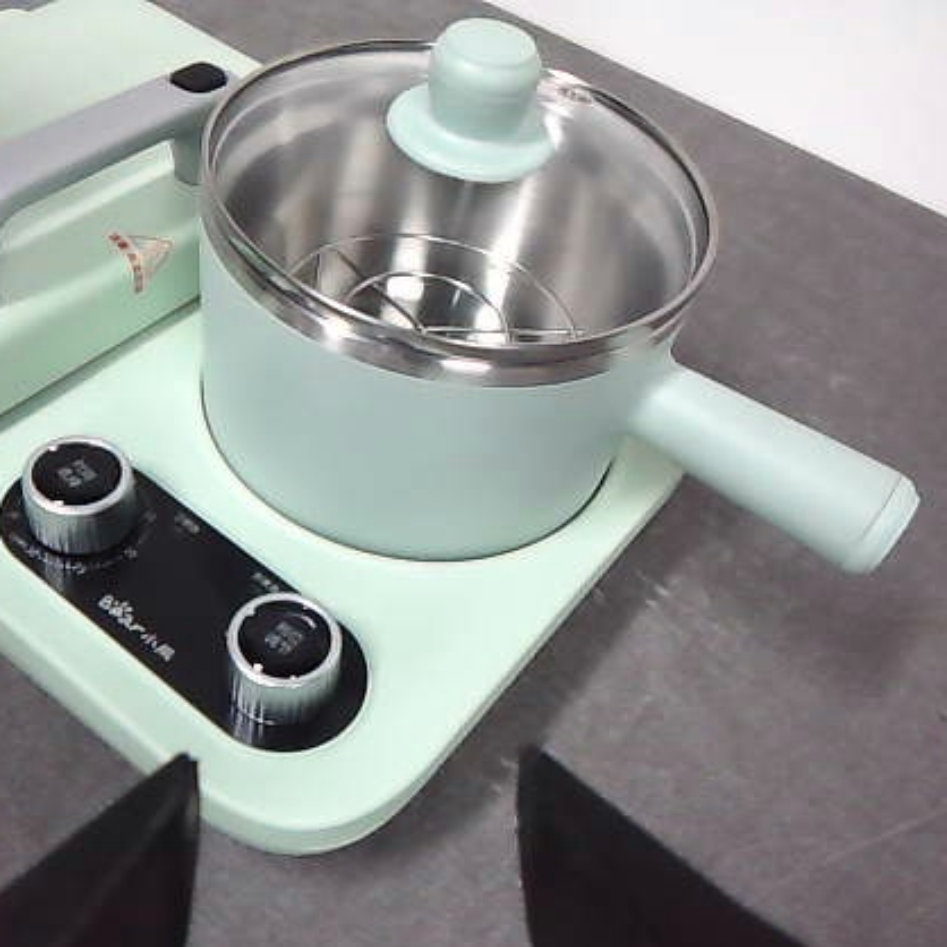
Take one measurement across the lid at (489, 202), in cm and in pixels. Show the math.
Actual size: about 15.7 cm
Endpoints: (202, 202), (710, 202)
Size in the image = 710 - 202 = 508 px
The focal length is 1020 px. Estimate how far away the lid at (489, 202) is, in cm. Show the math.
Distance = focal length * actual size / size in the image = 1020 * 15.7 / 508 = 31.5 cm
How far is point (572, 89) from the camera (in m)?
0.34
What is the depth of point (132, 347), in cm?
38.0
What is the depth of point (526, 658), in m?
0.33
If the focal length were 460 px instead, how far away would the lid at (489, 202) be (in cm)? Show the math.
Distance = focal length * actual size / size in the image = 460 * 15.7 / 508 = 14.2 cm
